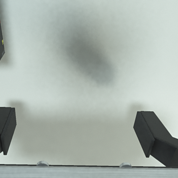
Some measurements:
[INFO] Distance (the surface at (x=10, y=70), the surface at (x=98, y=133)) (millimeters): 88
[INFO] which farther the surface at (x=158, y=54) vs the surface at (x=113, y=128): surface at (x=113, y=128)
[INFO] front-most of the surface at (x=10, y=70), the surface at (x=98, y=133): surface at (x=10, y=70)
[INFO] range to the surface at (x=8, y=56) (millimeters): 135
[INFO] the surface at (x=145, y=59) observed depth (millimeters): 152
